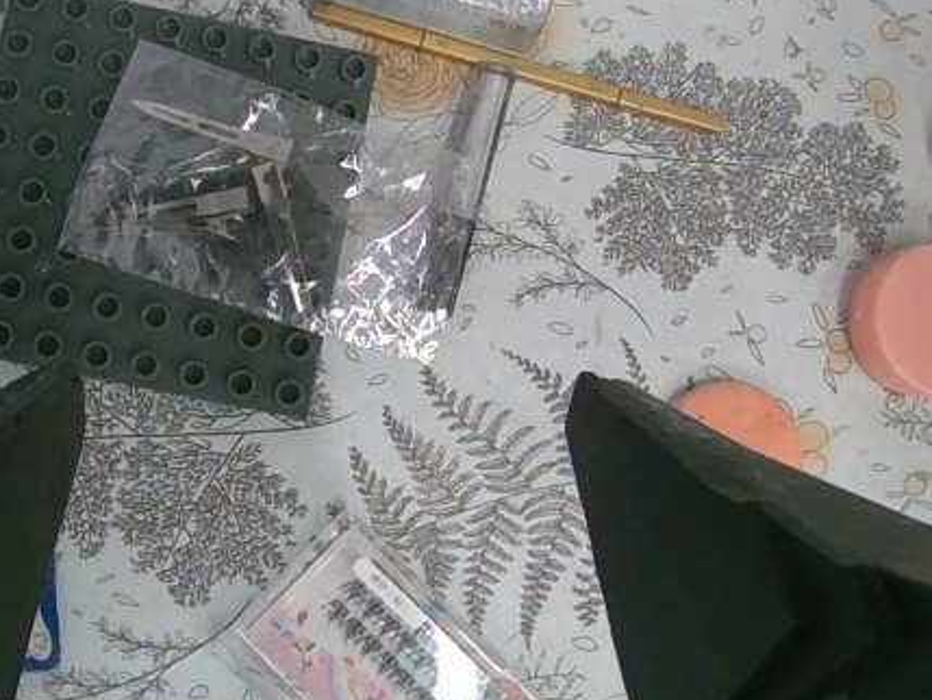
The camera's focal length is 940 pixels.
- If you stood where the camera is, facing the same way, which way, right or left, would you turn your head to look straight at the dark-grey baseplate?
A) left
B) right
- A
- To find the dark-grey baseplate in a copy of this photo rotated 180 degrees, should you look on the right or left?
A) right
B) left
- A
